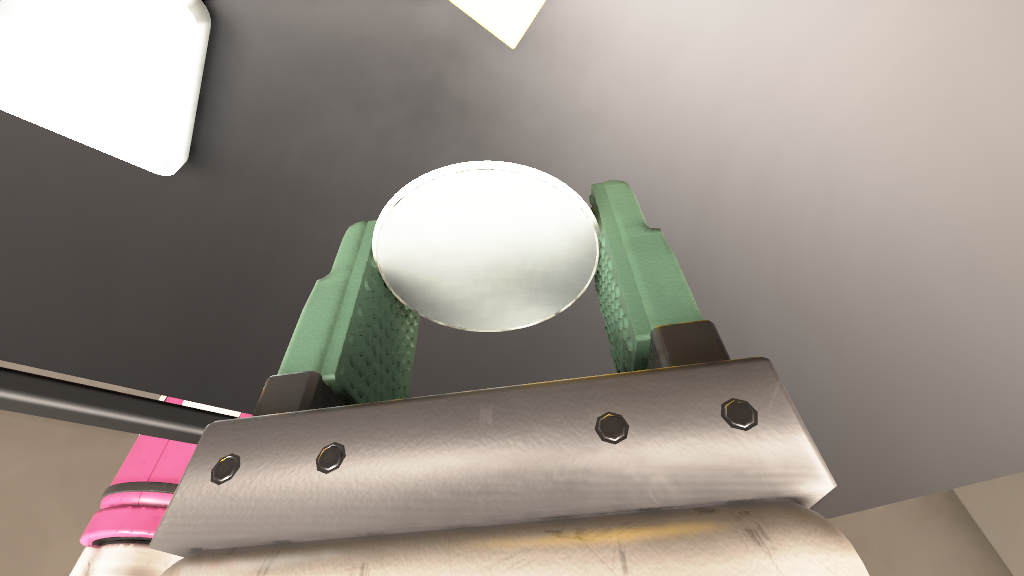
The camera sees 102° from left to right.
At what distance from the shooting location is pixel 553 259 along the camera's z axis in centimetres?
11.1

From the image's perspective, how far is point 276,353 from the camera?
1.283 feet

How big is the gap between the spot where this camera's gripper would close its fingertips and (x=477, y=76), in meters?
0.131

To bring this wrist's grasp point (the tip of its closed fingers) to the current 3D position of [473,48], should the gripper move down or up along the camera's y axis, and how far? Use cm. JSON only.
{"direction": "up", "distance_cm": 10.6}

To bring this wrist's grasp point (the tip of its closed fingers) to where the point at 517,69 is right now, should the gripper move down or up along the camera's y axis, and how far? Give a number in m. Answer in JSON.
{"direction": "up", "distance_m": 0.100}

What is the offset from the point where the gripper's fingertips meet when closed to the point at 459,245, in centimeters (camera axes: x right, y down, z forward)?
(-0.8, 0.1, -2.4)

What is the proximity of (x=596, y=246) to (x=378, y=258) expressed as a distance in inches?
2.22

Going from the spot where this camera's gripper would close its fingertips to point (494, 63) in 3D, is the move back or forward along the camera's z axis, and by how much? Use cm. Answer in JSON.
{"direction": "forward", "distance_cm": 8.2}

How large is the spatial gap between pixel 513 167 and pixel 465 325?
0.185 ft

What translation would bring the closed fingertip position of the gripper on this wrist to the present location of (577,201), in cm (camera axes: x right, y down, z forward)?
(2.0, -0.8, -3.3)

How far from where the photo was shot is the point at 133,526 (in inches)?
31.18

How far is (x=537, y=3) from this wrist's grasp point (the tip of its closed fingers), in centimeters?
13.3

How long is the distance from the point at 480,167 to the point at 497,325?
5.5 centimetres

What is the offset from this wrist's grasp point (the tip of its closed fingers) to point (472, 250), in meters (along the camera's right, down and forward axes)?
(-0.005, 0.002, -0.023)

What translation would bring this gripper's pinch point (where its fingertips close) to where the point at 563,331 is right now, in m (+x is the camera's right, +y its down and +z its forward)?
(0.052, 0.051, 0.251)

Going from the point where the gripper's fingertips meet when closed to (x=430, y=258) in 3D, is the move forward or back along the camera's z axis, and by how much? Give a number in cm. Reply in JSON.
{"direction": "back", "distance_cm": 2.2}

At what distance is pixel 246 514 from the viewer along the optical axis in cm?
6.2

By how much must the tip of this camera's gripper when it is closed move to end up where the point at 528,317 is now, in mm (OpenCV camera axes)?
(10, 21, -2)

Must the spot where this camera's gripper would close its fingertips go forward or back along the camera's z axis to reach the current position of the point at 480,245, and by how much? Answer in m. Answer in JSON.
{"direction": "back", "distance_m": 0.024}

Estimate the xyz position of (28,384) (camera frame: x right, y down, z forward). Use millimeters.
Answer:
(-449, 90, 390)
